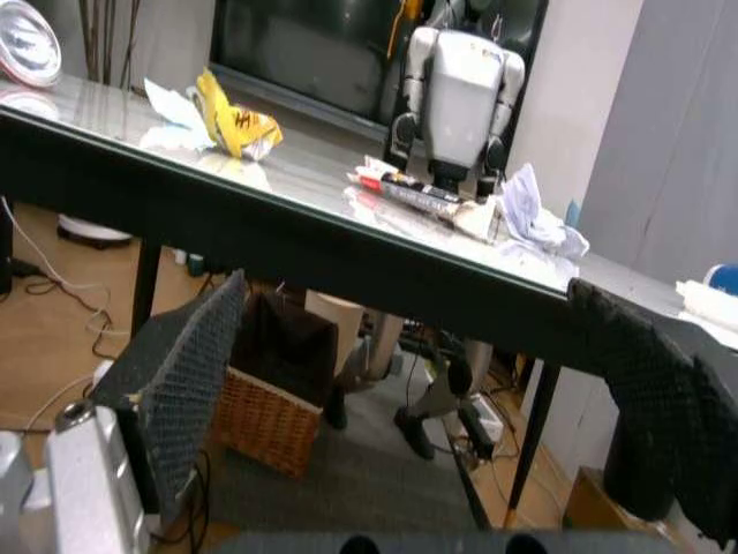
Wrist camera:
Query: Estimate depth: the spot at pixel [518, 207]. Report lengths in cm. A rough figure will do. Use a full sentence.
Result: The distance from the camera to the spot at pixel [518, 207] is 58 centimeters.
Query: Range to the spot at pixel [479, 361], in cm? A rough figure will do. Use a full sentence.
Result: Along the camera's viewing axis, the spot at pixel [479, 361] is 113 centimeters out.
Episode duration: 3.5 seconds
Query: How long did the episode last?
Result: The episode lasted 3.5 seconds.
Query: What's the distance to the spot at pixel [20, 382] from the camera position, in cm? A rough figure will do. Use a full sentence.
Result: The estimated depth of the spot at pixel [20, 382] from the camera is 117 centimeters.
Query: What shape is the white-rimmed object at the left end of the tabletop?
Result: Round, like a disc
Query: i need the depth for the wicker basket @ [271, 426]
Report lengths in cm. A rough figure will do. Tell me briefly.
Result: The scene depth at the wicker basket @ [271, 426] is 100 centimeters.
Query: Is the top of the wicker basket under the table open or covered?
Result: The top of the wicker basket is open.
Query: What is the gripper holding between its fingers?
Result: The gripper isn't holding anything between its fingers.
